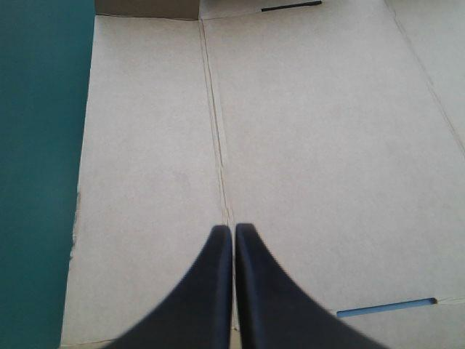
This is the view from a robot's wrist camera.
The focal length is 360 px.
Operator: Up or down relative to the camera picture to get the arm pointing at the teal-green cover at x=46, y=35? Return JSON.
Robot: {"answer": "up"}
Operator: If I wanted my jaws lined up with the teal-green cover at x=46, y=35, how far would I slide sideways? [metres] Return JSON. Count right as positive.
Robot: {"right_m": -0.176}
